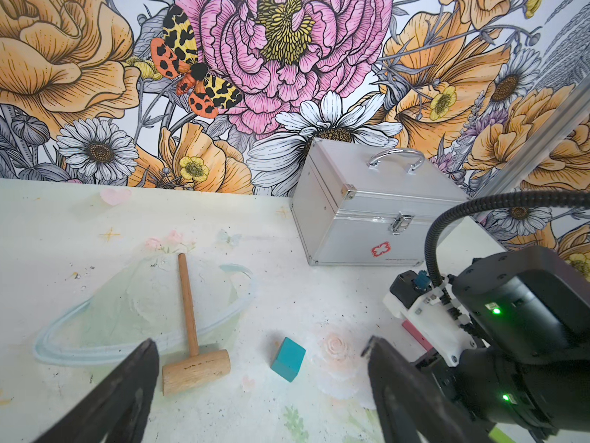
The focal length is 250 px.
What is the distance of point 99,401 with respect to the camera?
0.203 feet

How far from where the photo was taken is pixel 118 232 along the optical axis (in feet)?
1.250

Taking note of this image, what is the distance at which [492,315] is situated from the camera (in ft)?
0.677

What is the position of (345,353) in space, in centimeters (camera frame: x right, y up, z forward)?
(6.8, -17.3, 36.9)

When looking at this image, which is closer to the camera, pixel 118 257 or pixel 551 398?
pixel 551 398

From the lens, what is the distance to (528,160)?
73.4 centimetres

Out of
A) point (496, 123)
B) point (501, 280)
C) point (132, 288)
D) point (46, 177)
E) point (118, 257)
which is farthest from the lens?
point (496, 123)

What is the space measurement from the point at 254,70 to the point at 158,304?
0.375 m

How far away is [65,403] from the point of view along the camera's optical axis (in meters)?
0.229

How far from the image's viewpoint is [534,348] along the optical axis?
0.198 metres

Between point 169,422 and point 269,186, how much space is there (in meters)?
0.429

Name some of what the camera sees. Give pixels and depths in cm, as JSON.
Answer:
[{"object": "wooden mallet-shaped stick", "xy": [194, 364], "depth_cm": 26.9}, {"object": "teal cube", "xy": [288, 358], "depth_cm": 30.6}]

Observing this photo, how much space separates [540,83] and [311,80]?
532 mm

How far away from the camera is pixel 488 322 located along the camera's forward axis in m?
0.210

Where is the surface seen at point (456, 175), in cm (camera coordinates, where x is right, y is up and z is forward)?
(43.6, 11.9, 73.8)

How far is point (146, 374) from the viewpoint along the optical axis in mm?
83

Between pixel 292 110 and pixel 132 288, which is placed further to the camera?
pixel 292 110

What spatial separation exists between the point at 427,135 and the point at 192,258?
0.576 m
